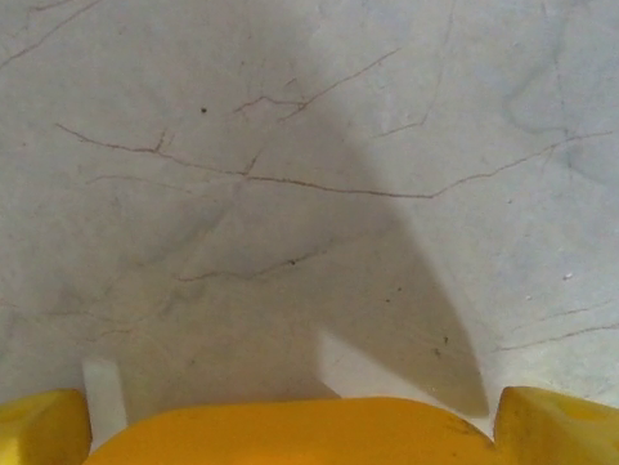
Depth reading at the surface at column 596, row 415?
1: 8 centimetres 2: 16 centimetres
1: 8 centimetres
Determine whether the surface at column 180, row 445 is located at a distance greater than 20 centimetres from the camera.
1: No 2: Yes
1: No
Find out if the surface at column 535, row 388 is farther than 6 centimetres from the camera
1: No 2: Yes
2: Yes
Less than 4 centimetres between the lens and the surface at column 494, row 416?
1: No 2: Yes
1: No
What distance separates the surface at column 350, row 67 from the camera?
1: 8 centimetres 2: 3 centimetres 3: 4 centimetres
1: 8 centimetres
